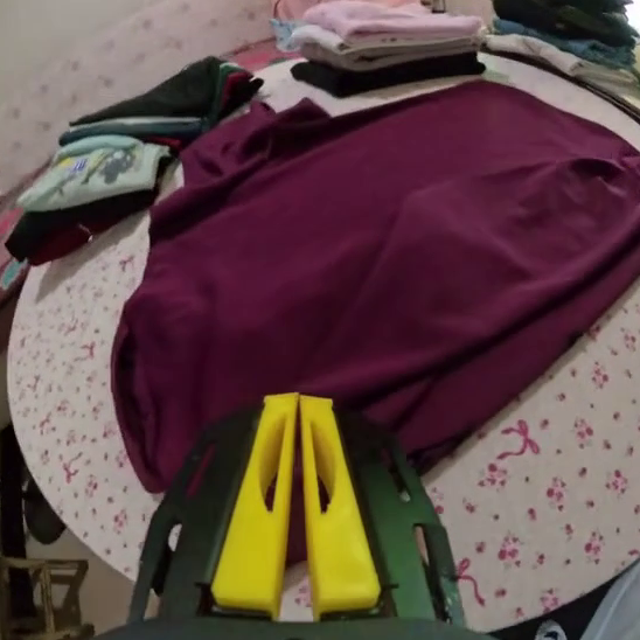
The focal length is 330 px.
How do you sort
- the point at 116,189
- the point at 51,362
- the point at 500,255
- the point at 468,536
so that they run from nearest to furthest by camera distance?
the point at 468,536, the point at 500,255, the point at 51,362, the point at 116,189

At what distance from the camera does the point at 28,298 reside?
521mm

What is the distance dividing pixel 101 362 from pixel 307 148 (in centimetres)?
42.5

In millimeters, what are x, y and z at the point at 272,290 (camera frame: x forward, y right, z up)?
(321, -45, 30)

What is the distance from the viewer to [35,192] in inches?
17.10

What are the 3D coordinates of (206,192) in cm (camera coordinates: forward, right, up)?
(44.2, -15.6, 18.7)

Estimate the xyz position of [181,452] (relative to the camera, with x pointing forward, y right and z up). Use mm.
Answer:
(231, -111, -102)

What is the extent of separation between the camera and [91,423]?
29.8 centimetres

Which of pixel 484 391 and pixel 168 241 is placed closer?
pixel 484 391

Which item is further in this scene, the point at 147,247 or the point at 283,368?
the point at 147,247

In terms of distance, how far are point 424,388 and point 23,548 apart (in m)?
2.195

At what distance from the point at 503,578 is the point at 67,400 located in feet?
1.599

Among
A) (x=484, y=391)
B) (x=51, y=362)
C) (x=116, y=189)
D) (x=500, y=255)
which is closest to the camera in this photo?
(x=484, y=391)

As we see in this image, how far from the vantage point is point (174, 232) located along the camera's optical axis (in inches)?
17.22

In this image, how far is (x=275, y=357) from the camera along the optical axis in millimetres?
272

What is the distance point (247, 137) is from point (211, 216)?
164 mm

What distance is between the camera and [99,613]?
0.803 meters

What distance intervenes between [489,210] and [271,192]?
10.88 inches

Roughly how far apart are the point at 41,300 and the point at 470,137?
0.780 meters

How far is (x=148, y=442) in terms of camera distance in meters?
0.245

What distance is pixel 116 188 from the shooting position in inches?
18.51

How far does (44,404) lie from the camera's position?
33.6 centimetres

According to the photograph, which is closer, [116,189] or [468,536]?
[468,536]
